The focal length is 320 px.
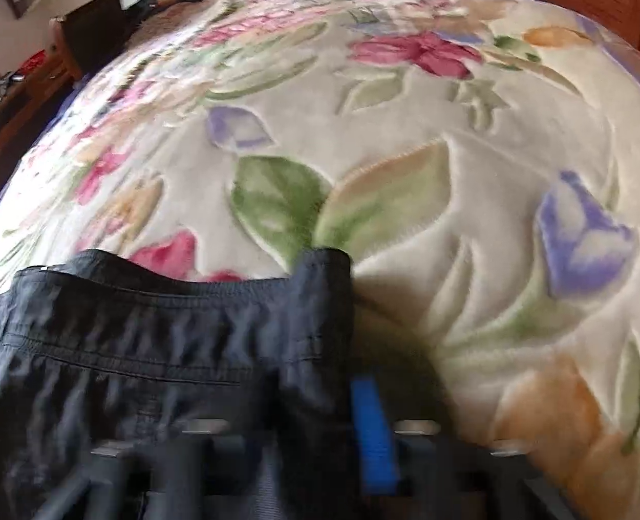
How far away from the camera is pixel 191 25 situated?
0.76 metres

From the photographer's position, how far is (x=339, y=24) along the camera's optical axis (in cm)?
40.2

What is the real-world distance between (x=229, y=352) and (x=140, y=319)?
0.06 metres

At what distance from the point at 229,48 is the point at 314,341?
57.1 cm

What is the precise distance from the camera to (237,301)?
0.16m

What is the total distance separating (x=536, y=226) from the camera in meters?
0.14

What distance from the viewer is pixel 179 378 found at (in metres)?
0.13

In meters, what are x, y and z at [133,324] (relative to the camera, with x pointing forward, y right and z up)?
(0.149, -0.100, -0.033)

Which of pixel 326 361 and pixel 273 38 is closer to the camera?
pixel 326 361

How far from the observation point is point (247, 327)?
0.14 meters

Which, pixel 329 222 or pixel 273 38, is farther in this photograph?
pixel 273 38

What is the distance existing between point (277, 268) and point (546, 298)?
137 millimetres

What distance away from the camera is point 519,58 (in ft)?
0.78

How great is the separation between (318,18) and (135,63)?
22.70 inches

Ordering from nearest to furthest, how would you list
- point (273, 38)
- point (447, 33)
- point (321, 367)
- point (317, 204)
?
point (321, 367), point (317, 204), point (447, 33), point (273, 38)

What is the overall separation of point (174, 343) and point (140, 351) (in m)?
0.02

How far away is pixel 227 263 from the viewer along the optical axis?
0.587ft

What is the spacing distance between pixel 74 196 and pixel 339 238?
38.3 cm

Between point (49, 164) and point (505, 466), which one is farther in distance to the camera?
point (49, 164)

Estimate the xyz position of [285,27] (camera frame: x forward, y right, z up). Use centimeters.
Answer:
(46.4, -5.6, 42.1)

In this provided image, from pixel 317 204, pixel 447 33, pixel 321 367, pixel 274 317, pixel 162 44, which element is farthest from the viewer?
pixel 162 44

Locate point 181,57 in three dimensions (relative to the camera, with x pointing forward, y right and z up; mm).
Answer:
(542, -287, 442)

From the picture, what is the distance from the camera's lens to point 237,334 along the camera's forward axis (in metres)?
0.14
